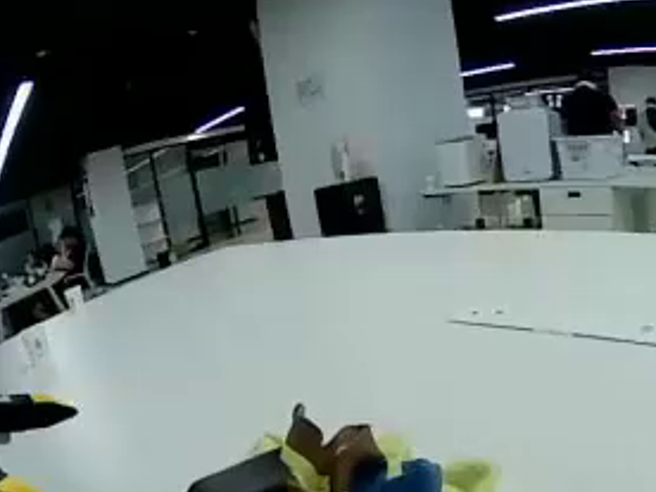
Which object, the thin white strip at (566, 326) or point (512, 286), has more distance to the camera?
Point (512, 286)
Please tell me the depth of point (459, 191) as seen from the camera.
About 277.6 centimeters
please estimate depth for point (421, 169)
About 325.8 centimeters
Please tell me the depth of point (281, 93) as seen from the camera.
About 360.0 centimeters
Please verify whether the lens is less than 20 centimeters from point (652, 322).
No
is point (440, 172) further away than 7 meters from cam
No
